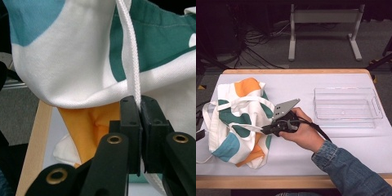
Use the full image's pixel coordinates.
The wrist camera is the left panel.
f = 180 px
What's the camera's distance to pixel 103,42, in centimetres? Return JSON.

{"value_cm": 16.1}

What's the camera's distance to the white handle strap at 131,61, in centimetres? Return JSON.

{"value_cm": 11.1}

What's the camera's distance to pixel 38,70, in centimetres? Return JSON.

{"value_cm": 13.7}

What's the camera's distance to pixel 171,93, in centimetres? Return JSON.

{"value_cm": 14.0}

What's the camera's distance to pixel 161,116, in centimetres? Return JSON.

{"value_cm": 8.1}

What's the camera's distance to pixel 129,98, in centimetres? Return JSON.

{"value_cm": 11.1}

